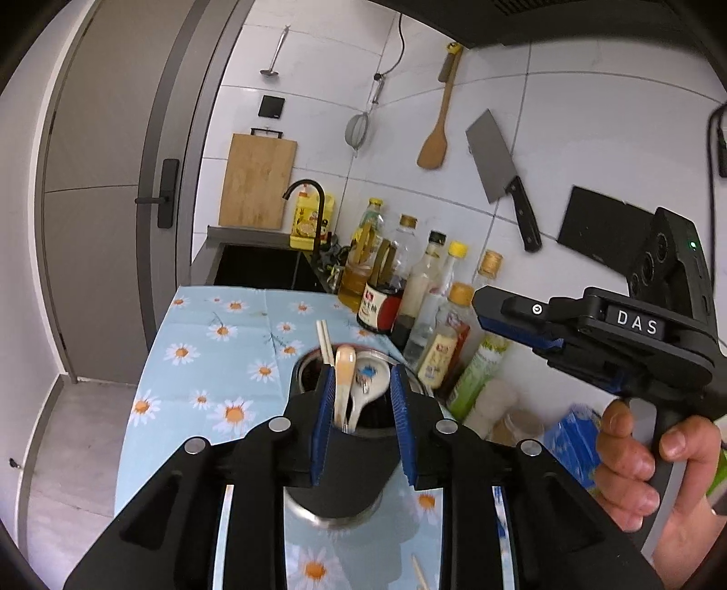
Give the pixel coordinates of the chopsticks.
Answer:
(324,341)

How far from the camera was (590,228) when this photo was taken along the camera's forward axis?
0.268 meters

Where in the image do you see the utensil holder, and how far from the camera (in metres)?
(339, 459), 0.169 metres

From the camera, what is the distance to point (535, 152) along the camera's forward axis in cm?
34.0

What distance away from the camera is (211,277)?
0.666 meters

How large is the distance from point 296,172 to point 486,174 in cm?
79.7

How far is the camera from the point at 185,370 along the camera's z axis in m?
0.355

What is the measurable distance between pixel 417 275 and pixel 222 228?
82.8cm

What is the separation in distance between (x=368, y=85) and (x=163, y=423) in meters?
1.248

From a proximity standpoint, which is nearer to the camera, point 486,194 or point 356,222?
point 486,194

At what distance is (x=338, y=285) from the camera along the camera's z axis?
0.783 m

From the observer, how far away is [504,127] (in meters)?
0.389

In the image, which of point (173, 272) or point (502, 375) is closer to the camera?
point (502, 375)

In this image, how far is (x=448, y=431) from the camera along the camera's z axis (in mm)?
76

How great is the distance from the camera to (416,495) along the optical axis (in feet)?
0.894

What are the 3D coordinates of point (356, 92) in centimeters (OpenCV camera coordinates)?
(-3.5, -85.1, 89.7)

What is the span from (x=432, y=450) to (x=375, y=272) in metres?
0.514

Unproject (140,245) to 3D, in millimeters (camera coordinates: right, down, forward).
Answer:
(-936, -241, 875)

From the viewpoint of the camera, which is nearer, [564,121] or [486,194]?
[564,121]
